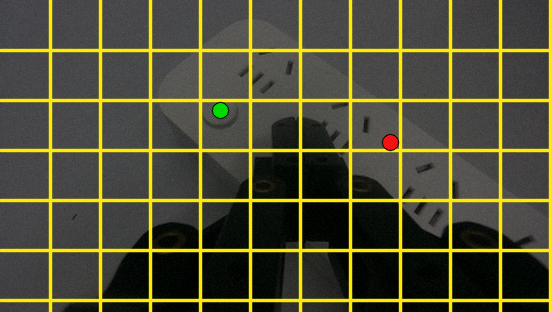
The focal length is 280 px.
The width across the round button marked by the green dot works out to 14 millimetres.
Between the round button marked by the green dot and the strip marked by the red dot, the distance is 71 millimetres.
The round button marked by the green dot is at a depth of 116 millimetres.
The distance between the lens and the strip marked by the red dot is 116 millimetres.
